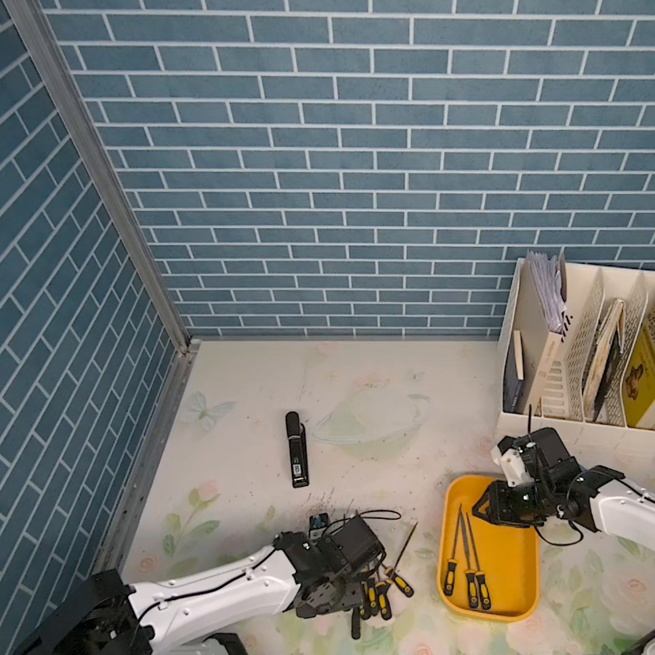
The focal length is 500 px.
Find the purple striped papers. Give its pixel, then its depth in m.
(548, 271), 0.936 m
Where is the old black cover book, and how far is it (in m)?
(599, 383), 1.035 m
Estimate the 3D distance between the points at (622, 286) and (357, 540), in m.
0.730
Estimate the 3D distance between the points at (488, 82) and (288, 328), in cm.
70.4
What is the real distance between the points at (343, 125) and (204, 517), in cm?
75.8
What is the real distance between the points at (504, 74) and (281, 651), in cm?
99.8
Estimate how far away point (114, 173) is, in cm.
93.5
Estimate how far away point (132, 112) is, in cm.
85.8
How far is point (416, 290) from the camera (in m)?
1.164
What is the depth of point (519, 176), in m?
0.950
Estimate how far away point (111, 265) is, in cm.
97.9
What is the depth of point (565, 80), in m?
0.823
